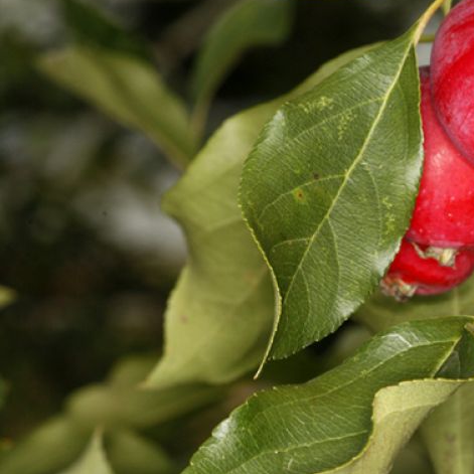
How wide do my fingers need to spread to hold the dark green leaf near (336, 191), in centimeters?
3.1 cm
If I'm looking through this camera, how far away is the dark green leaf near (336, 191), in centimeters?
36.7 cm
